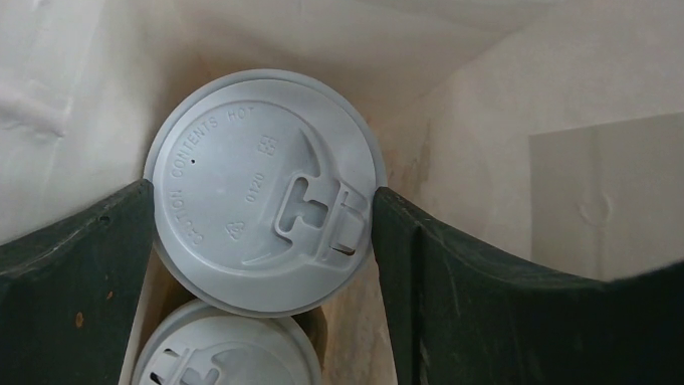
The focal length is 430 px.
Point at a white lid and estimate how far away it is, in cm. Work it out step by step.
Pixel: (263, 169)
Opposite edges: (235, 311), (288, 73)
Apparent size = √((288 - 235)² + (311 - 73)²) = 244 px
Real size ≈ 8.1 cm
Depth = focal length · real size / apparent size = 430 · 8.1 / 244 = 14.3 cm
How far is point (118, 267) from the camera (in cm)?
11.5
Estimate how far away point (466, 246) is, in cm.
9.0
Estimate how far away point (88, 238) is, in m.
0.10
